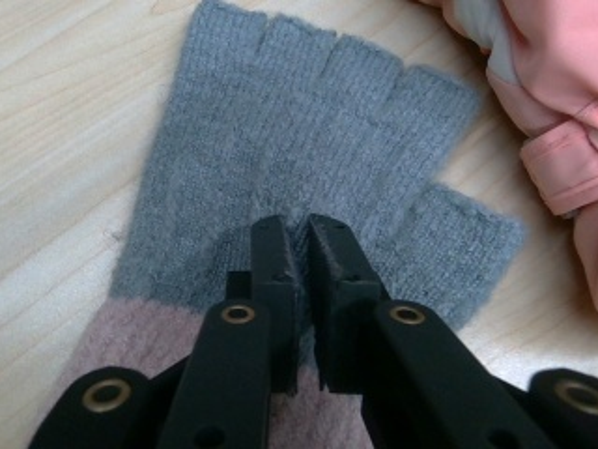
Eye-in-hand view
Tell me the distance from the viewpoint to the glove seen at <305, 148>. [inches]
4.6in from the camera.
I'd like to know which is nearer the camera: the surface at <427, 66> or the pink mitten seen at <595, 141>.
Closer: the pink mitten seen at <595, 141>
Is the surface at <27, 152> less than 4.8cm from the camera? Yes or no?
No.
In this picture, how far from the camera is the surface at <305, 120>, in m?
Approximately 0.129m.
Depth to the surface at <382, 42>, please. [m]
Close to 0.147m.
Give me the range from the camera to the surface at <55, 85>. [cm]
The depth is 12.8cm.
